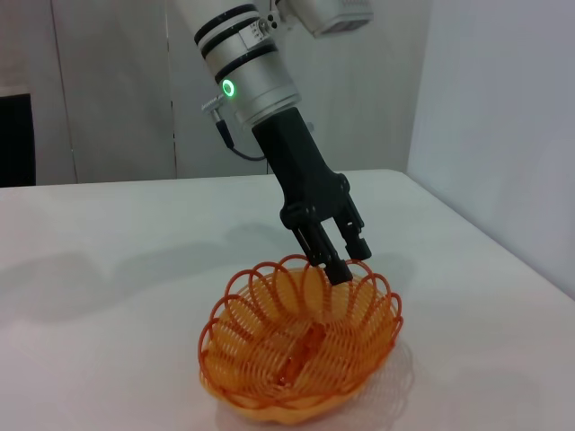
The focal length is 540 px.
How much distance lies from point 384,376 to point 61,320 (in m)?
0.28

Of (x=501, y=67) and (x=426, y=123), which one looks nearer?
(x=501, y=67)

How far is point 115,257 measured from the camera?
583 millimetres

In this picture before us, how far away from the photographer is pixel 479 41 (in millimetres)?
697

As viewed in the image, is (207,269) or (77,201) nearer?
(207,269)

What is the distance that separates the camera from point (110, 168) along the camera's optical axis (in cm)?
165.5

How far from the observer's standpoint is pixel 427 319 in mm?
526

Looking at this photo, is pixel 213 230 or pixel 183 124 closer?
pixel 213 230

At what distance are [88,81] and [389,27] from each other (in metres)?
0.86

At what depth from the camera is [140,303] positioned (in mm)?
511

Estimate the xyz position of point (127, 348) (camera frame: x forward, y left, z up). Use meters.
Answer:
(0.452, 0.138, -0.109)

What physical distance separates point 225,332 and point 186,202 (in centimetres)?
33.4

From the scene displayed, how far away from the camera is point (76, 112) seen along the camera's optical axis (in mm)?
1558

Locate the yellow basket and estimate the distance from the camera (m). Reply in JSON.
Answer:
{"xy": [301, 360], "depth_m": 0.422}

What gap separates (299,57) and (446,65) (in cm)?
76.3

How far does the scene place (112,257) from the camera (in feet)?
1.91

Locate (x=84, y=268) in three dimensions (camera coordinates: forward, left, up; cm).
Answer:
(55.8, 21.4, -5.3)

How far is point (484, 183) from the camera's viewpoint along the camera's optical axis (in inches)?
27.91
